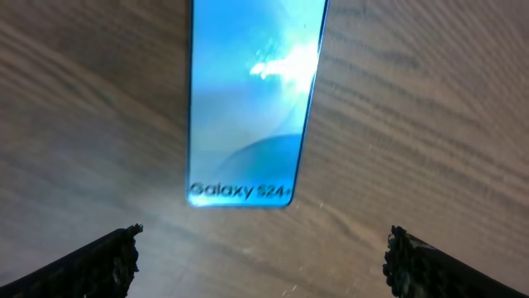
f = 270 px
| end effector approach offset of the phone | 89mm |
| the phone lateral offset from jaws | left: 8mm |
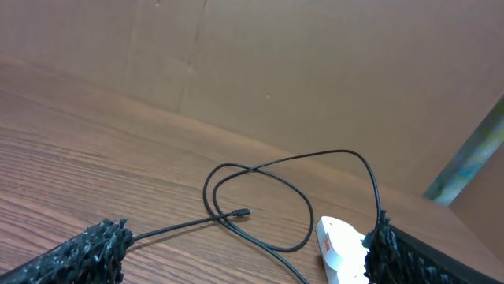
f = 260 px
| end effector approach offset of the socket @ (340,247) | 160mm |
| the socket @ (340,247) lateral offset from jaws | right: 111mm |
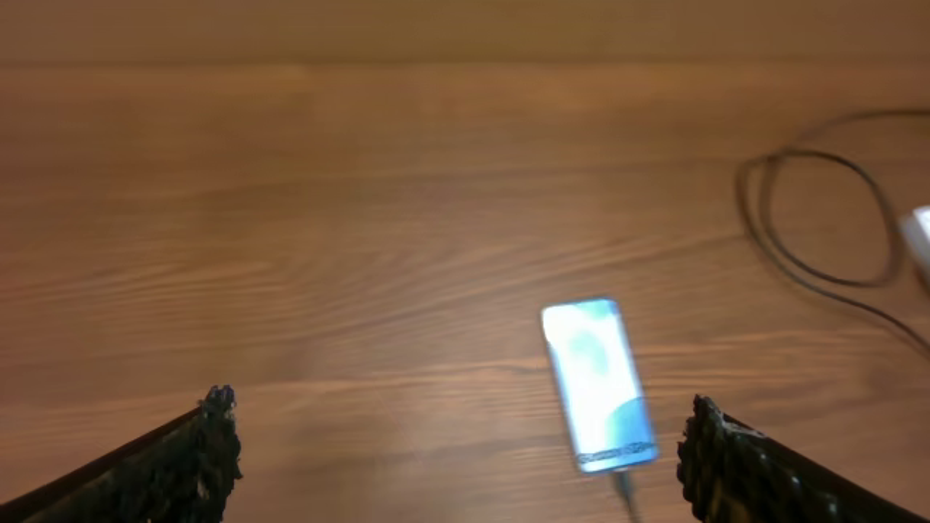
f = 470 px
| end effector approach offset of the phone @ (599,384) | 287mm |
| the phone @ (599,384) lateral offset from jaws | right: 129mm |
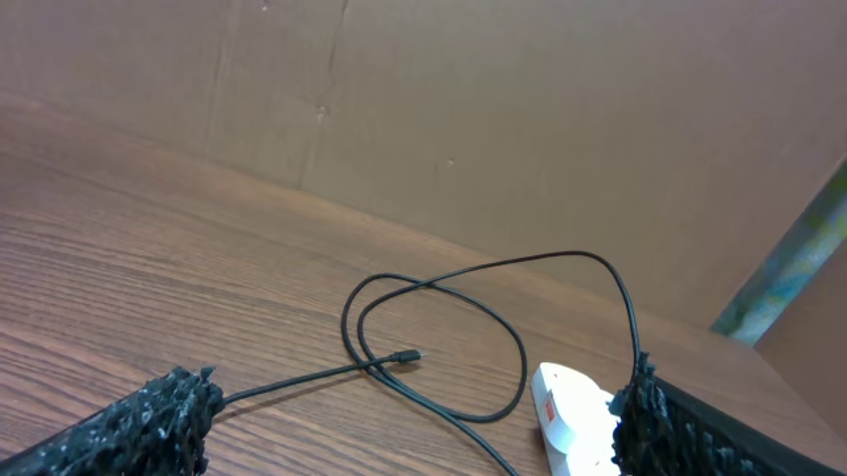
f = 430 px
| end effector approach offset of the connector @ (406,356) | 222mm |
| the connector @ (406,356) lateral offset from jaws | left: 13mm |
